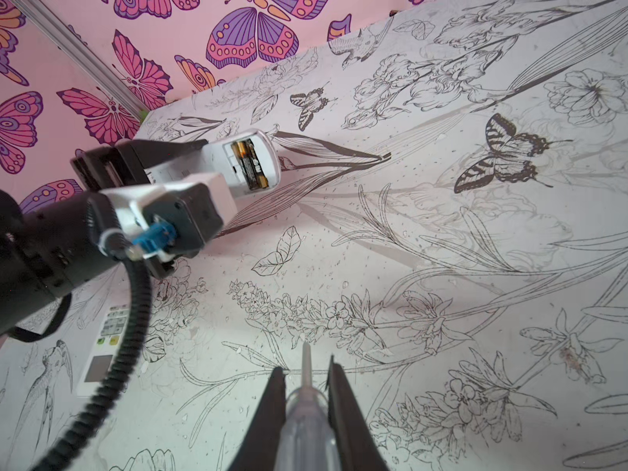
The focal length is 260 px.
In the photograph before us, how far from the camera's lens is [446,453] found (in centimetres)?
16.9

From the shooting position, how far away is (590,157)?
0.692ft

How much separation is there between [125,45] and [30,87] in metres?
0.209

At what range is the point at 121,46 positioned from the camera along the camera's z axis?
58.8 centimetres

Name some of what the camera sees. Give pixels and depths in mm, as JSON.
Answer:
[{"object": "screwdriver", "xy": [305, 411], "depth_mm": 72}, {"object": "patterned table", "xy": [466, 244], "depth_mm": 219}]

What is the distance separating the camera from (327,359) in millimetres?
222

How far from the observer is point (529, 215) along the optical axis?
8.27 inches

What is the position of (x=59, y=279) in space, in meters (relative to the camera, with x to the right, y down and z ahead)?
(-0.167, 0.027, 0.169)

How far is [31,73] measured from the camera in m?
0.538

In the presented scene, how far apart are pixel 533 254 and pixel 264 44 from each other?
0.564 m

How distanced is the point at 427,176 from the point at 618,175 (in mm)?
128

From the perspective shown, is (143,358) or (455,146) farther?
(143,358)

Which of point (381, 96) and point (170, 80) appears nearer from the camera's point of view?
point (381, 96)

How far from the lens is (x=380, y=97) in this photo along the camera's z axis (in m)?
0.340

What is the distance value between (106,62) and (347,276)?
0.799m

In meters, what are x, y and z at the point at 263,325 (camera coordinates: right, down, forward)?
(-0.050, 0.082, 0.261)

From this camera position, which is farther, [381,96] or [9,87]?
[9,87]

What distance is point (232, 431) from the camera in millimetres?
227
